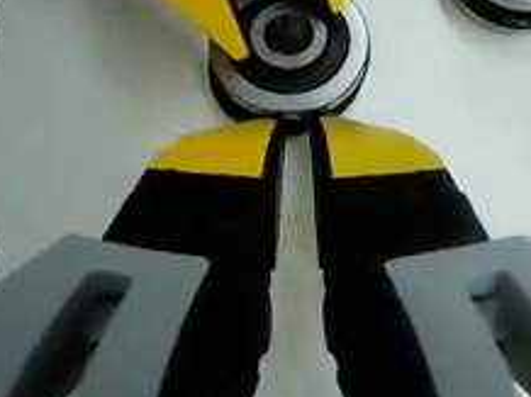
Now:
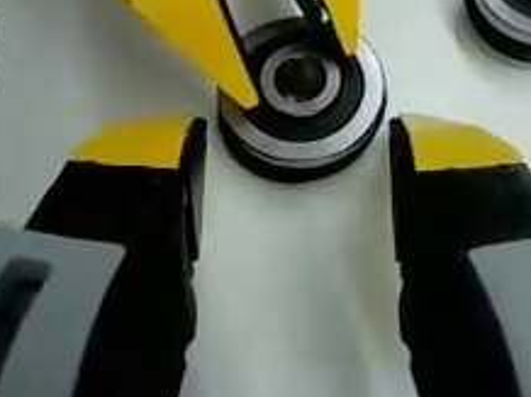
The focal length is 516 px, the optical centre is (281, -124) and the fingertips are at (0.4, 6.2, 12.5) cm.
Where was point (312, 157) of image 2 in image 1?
[297, 110]
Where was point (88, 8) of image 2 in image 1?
out of view
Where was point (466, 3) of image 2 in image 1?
out of view
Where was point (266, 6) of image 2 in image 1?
out of view
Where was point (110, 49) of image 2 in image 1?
[108, 4]
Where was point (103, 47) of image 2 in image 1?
[102, 2]
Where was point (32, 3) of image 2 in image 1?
out of view
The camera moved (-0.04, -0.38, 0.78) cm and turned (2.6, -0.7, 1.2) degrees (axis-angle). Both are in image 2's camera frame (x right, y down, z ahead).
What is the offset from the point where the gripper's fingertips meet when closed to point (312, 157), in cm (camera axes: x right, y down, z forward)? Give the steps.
Match in image 1: (297, 110)
Lens distortion: too large to triangulate
Depth: about 10.7 cm
Right of the camera: about 0.7 cm
Down from the camera: about 6.5 cm
From the fingertips = (right, down, depth) - fingertips = (0.7, 6.5, 10.7) - (0.4, 6.2, 12.5) = (0.3, 0.3, -1.8) cm
Is that point where the fingertips would close? yes
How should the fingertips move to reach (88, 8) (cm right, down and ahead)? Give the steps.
Match in image 1: out of view, so can't triangulate
Depth: about 16.2 cm
Right of the camera: about -6.5 cm
Down from the camera: about 4.5 cm
From the fingertips = (right, down, depth) - fingertips = (-6.5, 4.5, 16.2) - (0.4, 6.2, 12.5) = (-6.9, -1.7, 3.7) cm
Is that point where the fingertips would close? no
